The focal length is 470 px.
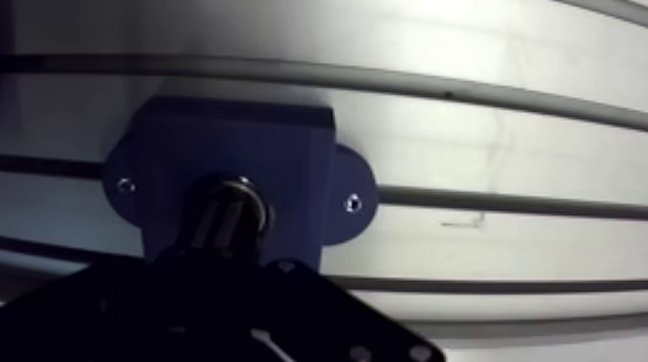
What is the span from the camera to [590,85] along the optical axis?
0.605 ft

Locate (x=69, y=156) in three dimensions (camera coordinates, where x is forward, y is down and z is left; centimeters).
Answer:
(19.3, -1.1, 11.6)

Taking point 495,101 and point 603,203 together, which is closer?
point 495,101

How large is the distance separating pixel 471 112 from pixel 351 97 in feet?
0.167

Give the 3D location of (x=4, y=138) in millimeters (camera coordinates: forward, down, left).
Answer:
(188, -20, 153)

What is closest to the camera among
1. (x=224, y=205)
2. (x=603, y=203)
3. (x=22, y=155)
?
(x=224, y=205)

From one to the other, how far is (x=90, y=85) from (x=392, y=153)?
0.131 meters

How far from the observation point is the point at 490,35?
0.175m

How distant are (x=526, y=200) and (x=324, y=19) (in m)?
0.127

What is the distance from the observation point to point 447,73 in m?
0.182

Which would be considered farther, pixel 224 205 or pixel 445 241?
pixel 445 241

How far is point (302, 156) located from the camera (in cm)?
17.1

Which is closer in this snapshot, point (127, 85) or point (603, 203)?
point (127, 85)

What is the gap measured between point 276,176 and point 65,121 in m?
0.101

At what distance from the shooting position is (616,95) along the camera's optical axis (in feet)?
0.610

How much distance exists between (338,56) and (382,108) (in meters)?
0.028

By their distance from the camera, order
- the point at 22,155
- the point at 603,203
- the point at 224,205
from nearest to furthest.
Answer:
the point at 224,205 → the point at 22,155 → the point at 603,203

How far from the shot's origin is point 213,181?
0.173 meters

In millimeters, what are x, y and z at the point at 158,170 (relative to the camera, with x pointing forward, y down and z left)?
(171, -4, 63)

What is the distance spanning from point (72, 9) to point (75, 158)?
2.66 inches

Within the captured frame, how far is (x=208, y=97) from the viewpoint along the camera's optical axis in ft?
0.602

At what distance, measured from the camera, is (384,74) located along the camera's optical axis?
18.7 centimetres

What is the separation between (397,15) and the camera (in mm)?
172
